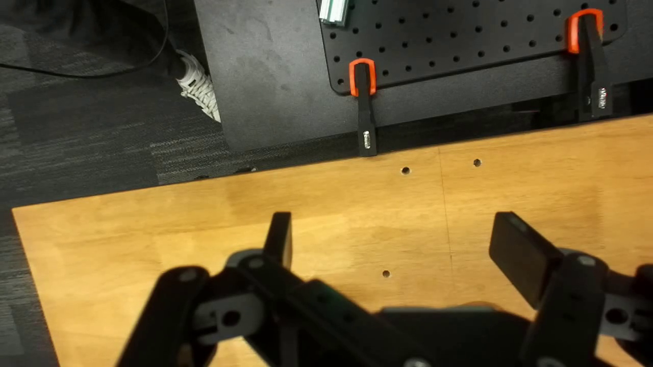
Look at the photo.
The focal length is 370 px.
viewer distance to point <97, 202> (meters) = 0.53
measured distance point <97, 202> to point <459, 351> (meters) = 0.57
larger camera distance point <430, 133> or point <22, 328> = point <22, 328>
